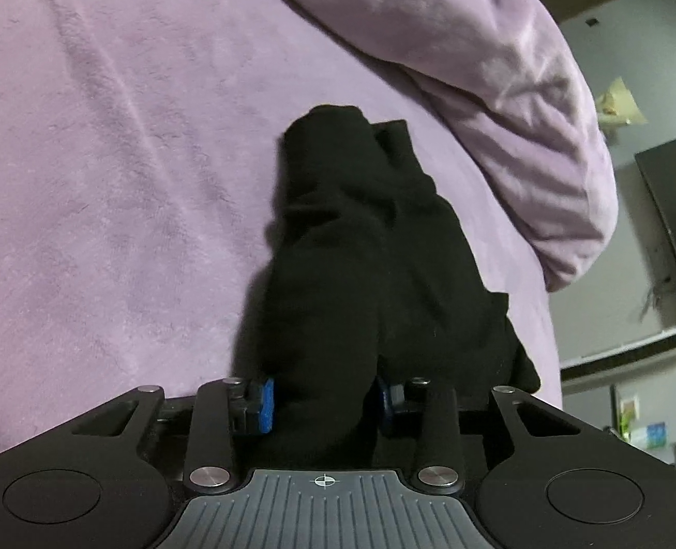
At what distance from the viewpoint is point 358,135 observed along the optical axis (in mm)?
195

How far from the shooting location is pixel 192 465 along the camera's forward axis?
0.063 metres

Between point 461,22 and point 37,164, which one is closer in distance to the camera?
point 37,164

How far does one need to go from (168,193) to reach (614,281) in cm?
185.1

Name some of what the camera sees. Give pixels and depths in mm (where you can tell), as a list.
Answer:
- small black fabric garment (374, 260)
- purple plush bedspread (63, 188): 103 mm

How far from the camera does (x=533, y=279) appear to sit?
0.465 meters

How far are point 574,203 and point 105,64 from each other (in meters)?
0.534

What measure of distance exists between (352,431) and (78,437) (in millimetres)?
81

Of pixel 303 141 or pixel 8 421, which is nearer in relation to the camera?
pixel 8 421

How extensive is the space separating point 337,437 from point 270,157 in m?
0.131

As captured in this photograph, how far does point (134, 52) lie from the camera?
0.445 feet

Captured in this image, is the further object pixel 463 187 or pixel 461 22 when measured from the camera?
pixel 463 187

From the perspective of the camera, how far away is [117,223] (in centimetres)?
11.6

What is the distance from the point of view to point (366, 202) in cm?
18.2

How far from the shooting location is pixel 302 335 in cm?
12.7

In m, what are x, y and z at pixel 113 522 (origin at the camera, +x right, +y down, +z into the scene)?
(-0.035, 0.039, 0.044)

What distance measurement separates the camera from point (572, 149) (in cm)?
41.4

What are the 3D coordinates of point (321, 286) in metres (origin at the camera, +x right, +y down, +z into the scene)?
(-0.006, 0.004, 0.143)
